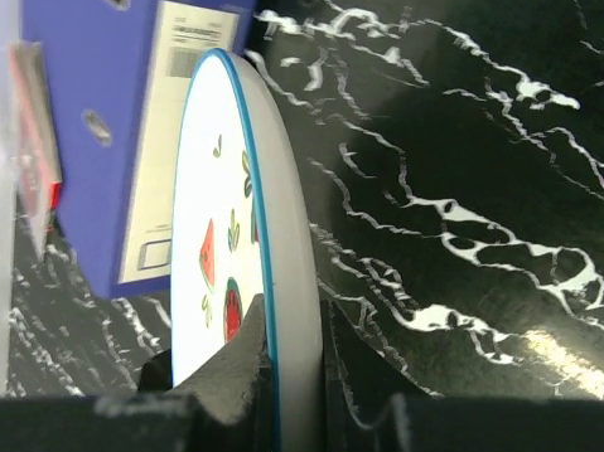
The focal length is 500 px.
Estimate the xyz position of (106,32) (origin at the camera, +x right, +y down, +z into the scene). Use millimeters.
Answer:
(-112, -111, 286)

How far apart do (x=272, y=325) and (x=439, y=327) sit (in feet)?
0.630

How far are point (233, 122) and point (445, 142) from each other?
10.9 cm

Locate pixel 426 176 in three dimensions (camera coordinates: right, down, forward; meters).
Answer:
(0.065, -0.025, 0.256)

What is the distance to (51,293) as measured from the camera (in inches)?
22.74

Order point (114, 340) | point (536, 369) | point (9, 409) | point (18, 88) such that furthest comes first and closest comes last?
point (114, 340)
point (18, 88)
point (536, 369)
point (9, 409)

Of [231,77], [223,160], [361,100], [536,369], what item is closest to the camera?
[231,77]

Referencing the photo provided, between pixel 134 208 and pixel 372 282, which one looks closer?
pixel 372 282

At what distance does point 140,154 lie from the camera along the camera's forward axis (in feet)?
0.977

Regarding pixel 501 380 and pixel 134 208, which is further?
pixel 134 208

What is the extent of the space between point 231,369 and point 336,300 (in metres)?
0.224

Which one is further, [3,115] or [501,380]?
[3,115]

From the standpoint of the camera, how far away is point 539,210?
0.739 ft

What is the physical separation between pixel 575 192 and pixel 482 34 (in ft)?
0.270

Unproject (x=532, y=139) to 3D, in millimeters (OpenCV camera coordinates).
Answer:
(103, -39, 221)

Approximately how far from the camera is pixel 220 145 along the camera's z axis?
21.4 centimetres

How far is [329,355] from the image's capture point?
97 millimetres

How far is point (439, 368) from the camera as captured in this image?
0.899ft

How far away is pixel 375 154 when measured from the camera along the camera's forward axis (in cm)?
27.2

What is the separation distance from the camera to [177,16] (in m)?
0.265

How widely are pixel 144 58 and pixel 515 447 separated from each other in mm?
277

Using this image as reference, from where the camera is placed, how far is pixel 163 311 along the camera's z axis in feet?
1.429

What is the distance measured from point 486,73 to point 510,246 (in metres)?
0.082
